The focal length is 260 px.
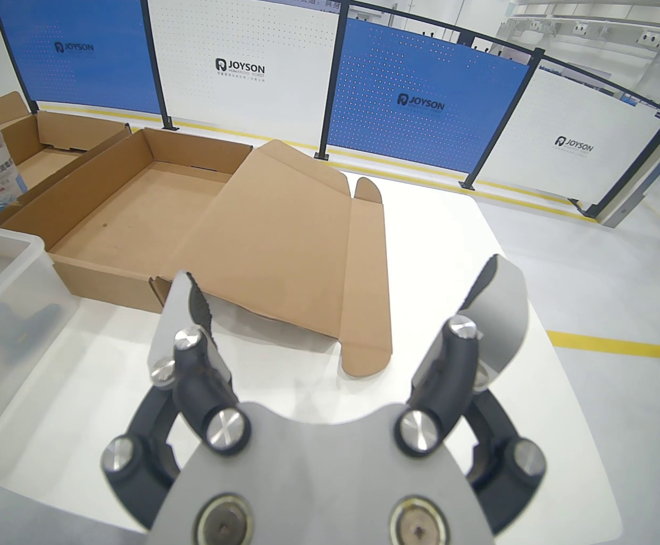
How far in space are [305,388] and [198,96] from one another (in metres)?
2.767

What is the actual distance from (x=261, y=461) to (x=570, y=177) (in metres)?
3.399

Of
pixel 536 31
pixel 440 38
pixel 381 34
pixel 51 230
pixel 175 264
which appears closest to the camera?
pixel 175 264

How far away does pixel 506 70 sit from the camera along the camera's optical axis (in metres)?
1.758

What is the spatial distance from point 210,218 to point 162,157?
29.1cm

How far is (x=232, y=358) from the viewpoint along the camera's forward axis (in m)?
0.271

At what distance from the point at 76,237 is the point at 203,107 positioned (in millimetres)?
2501

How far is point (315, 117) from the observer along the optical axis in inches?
86.27

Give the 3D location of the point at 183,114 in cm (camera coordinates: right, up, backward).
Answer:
(-139.1, 149.8, -225.4)

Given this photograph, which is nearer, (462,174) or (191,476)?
(191,476)

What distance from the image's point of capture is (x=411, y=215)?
50.0 centimetres

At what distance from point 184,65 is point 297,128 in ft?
3.462

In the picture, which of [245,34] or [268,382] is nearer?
[268,382]

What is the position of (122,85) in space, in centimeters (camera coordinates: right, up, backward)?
(-187.6, 168.4, -203.5)

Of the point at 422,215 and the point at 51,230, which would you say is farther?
the point at 422,215

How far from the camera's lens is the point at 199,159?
47.2 cm

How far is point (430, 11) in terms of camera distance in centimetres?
221.5

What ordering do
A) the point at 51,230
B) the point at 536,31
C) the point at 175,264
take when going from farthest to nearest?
the point at 536,31, the point at 51,230, the point at 175,264

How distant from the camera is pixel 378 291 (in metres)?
0.358

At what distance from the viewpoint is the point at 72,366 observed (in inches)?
9.28

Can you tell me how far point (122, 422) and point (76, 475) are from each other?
0.048 meters

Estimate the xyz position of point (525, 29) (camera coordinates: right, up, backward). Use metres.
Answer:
(2.075, 2.560, -2.335)

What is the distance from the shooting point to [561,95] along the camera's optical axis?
5.965 feet
